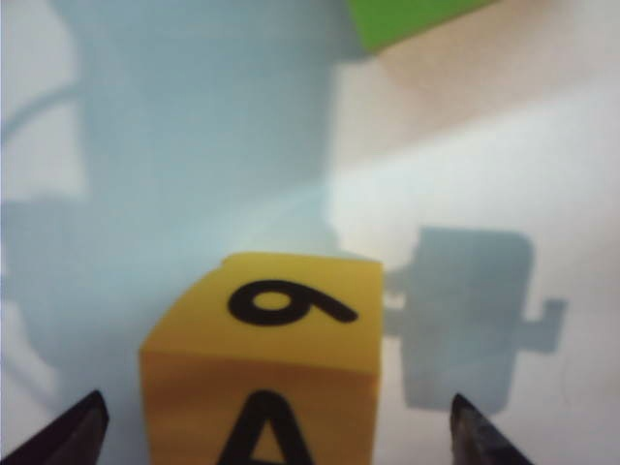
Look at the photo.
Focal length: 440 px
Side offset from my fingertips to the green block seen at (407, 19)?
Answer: About 2.1 centimetres to the right.
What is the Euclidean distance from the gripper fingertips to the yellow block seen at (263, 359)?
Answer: 1.7 centimetres.
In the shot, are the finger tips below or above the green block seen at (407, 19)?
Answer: The finger tips appear below the green block seen at (407, 19) in the shot.
